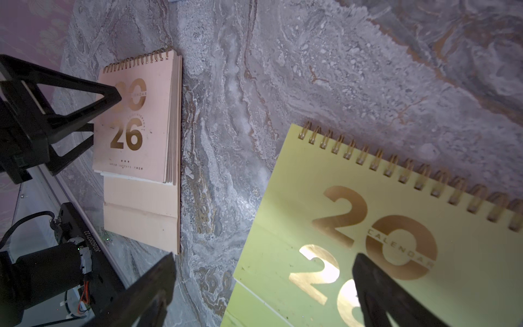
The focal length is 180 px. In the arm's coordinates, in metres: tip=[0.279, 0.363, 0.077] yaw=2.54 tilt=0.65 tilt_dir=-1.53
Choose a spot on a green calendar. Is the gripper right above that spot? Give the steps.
Green calendar: pixel (297, 203)
Where the gripper would land: (289, 233)
Error right in the picture ≈ 0.006 m
Error up in the picture ≈ 0.022 m
Picture right, in the arm's axes = (cos(yaw), sin(yaw)) = (cos(2.54), sin(2.54)) = (-0.824, 0.566)
Picture up, in the arm's axes = (-sin(yaw), cos(yaw)) = (-0.566, -0.824)
Move = error right · picture right + error up · picture up = 0.006 · (-0.824, 0.566) + 0.022 · (-0.566, -0.824) = (-0.017, -0.015) m
New position = tip + move = (0.279, 0.363) + (-0.017, -0.015) = (0.262, 0.348) m
Distance to move = √((-0.017)² + (-0.015)²) = 0.023 m
Lined up (within 0.02 m)? 0.023 ≥ 0.02, so no
